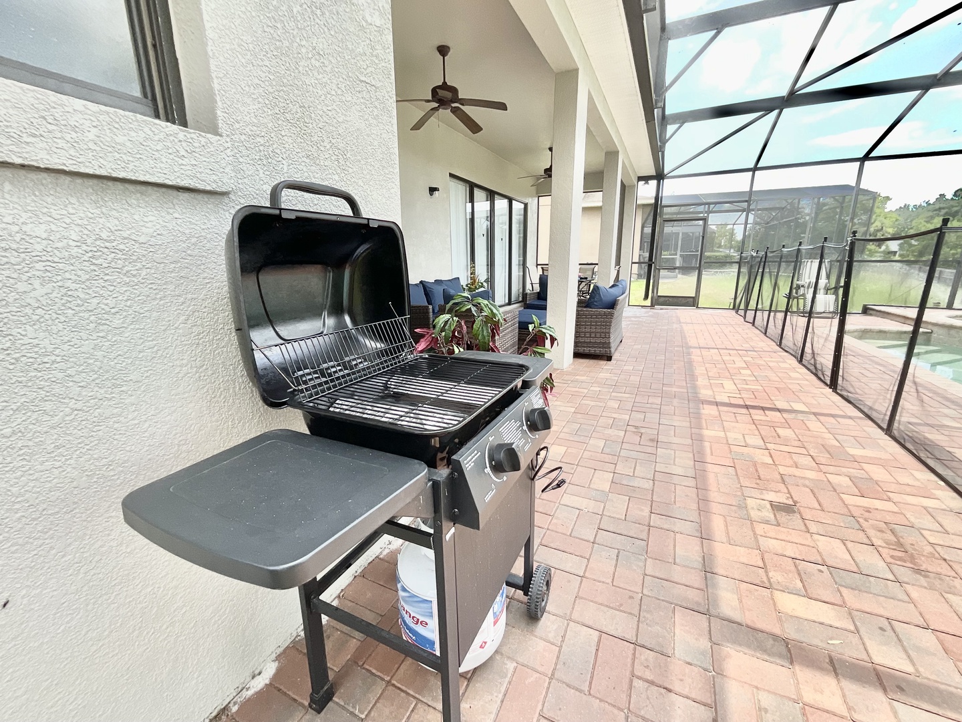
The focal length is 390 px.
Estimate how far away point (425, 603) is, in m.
1.074
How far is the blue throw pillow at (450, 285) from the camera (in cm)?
486.7
